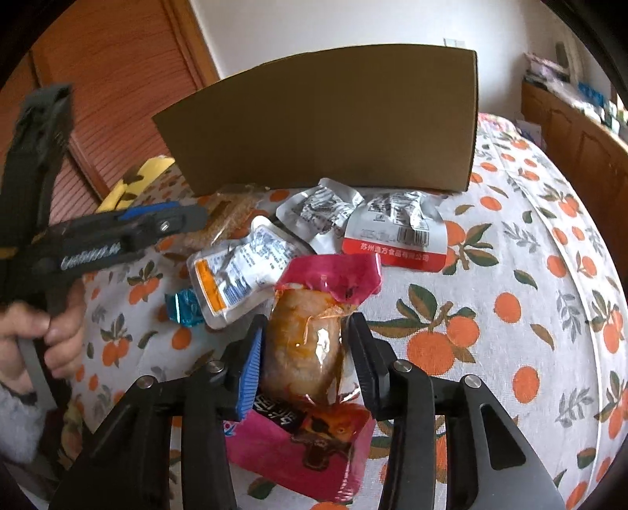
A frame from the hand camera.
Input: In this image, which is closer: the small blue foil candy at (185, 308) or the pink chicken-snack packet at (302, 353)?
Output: the pink chicken-snack packet
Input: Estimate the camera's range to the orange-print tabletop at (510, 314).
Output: 10.1 cm
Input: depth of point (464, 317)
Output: 11.1 cm
